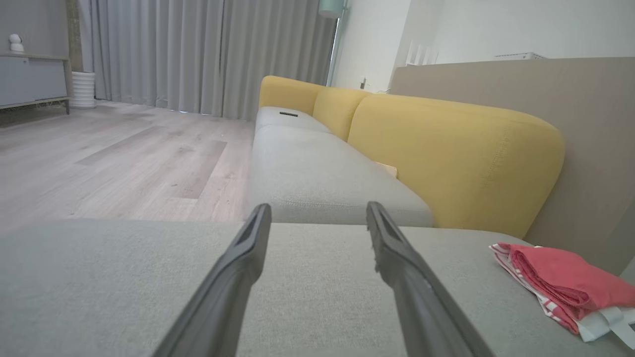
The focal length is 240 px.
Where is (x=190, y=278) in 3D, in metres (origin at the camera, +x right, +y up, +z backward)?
(-0.151, -0.107, -0.287)

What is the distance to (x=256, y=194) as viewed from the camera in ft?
2.484

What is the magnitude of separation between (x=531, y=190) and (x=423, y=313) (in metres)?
0.896

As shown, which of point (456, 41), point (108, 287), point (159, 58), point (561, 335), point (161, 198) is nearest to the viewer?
point (108, 287)

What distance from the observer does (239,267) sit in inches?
2.97

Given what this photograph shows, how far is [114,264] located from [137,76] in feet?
12.556

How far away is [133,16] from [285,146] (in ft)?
11.074

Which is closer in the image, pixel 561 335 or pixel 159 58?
pixel 561 335

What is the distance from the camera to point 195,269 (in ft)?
0.987

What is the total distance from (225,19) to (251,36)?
1.189 ft

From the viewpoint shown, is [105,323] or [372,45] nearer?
[105,323]

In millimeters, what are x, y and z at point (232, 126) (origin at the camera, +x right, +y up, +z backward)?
(-1066, 794, -3041)

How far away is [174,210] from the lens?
1.077 m

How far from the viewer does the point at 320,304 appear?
0.283m

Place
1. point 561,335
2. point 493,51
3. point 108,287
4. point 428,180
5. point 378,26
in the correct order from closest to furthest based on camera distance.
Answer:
point 108,287 < point 561,335 < point 428,180 < point 493,51 < point 378,26

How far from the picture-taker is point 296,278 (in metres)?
0.317

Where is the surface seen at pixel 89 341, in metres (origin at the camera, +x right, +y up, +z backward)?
(-0.201, -0.135, -0.201)

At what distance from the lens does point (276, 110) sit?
222.2 cm

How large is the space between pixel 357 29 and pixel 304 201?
105.54 inches

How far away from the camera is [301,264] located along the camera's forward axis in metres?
0.346

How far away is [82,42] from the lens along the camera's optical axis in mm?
2573

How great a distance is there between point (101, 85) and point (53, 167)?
2.592 m

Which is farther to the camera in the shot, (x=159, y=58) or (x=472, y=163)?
(x=159, y=58)
